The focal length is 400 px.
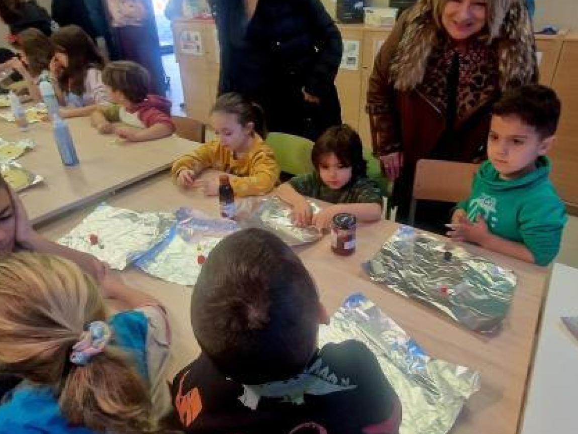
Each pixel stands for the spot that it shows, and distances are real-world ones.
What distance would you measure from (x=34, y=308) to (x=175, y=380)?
0.95 ft

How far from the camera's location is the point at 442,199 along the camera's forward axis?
159 centimetres

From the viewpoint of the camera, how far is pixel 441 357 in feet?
2.92

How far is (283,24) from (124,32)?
2.92m

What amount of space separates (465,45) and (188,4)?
378 cm

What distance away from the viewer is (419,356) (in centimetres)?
88

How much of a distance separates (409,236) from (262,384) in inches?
32.1

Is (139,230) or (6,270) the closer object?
(6,270)

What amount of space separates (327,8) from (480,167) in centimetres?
299

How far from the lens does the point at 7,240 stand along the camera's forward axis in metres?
1.10

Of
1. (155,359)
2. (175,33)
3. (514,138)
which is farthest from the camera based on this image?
(175,33)

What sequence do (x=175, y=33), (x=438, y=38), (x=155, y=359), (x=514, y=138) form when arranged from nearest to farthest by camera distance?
(x=155, y=359) → (x=514, y=138) → (x=438, y=38) → (x=175, y=33)

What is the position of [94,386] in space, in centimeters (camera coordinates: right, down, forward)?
(-32, 28, 67)

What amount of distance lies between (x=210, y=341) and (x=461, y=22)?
1.32 metres

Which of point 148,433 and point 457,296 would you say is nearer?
point 148,433

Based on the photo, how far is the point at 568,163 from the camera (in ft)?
8.95

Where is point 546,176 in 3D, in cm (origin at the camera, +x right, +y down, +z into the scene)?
(79, -13, 120)

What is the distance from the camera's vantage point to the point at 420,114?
157cm

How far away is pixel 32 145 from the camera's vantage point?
6.54ft

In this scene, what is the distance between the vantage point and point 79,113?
8.07ft

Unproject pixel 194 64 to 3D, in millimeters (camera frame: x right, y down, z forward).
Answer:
(-1038, -1682, 4406)

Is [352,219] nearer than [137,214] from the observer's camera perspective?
Yes

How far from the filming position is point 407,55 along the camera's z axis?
57.9 inches
